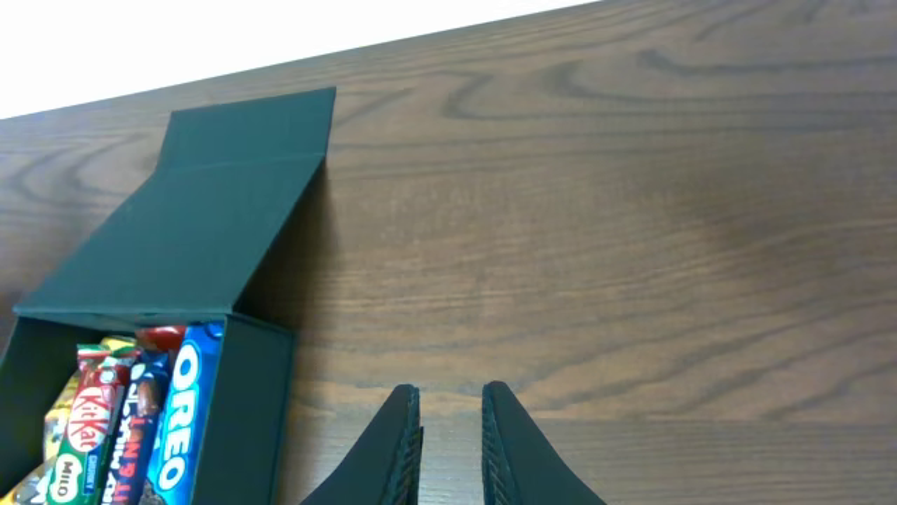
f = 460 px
Up or down, going by the wrist camera, to point the end effector at the blue Oreo packet at (182,427)?
down
How far past the fingertips, in the pointing direction, is the blue Oreo packet at (182,427), in mm?
~139 millimetres
